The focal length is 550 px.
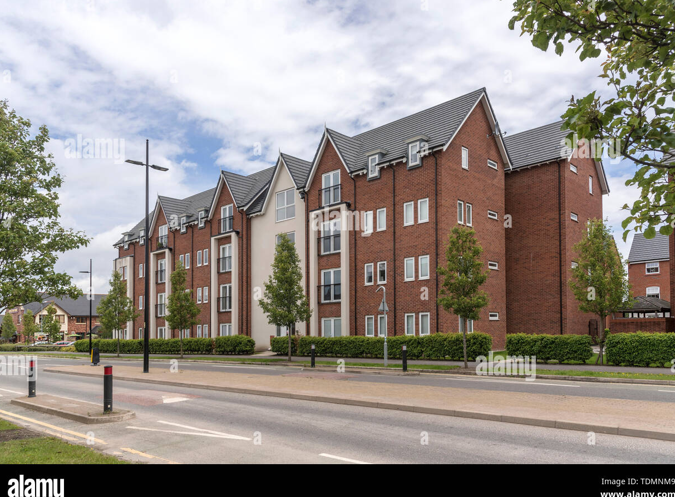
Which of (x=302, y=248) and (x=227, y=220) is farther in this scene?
(x=227, y=220)

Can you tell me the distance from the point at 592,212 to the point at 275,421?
32.3 meters

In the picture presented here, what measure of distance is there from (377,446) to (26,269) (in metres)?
7.58

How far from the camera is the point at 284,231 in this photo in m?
40.4

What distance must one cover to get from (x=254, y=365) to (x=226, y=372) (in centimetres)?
557

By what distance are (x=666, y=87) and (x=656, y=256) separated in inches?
1850

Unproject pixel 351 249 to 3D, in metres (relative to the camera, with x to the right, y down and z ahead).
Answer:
(0.94, 0.04, 35.28)

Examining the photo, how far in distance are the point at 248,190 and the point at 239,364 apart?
20.7 m

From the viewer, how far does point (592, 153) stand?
496 centimetres

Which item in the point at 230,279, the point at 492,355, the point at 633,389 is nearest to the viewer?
the point at 633,389

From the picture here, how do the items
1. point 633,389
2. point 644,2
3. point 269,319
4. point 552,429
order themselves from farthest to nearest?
point 269,319 > point 633,389 > point 552,429 > point 644,2

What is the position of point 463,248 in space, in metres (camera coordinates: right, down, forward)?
(5.39, 0.00, 23.32)

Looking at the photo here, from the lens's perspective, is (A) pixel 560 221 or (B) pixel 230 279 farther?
(B) pixel 230 279

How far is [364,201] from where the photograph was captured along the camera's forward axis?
34.7 meters

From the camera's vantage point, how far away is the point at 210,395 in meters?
16.4

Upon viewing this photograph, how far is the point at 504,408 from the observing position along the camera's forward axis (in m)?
12.0

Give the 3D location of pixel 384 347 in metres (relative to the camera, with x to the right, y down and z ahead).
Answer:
(2.39, 5.04, 27.91)

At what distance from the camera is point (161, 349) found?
48.3 meters

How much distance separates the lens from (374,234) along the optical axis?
3395 centimetres

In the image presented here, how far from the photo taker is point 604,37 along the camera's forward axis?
4907mm

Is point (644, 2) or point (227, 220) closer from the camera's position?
point (644, 2)

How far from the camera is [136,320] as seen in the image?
5912cm
